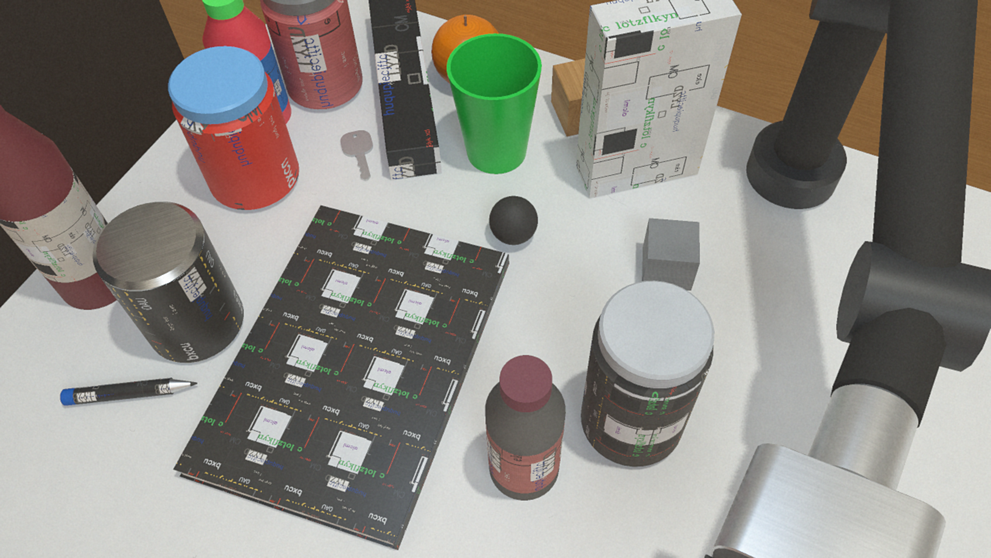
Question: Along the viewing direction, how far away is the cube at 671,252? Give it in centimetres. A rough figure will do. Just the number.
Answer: 64

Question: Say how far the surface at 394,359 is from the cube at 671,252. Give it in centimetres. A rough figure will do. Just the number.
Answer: 22

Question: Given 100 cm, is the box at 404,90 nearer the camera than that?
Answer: Yes

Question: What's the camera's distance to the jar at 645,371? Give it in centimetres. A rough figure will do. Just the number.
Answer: 48

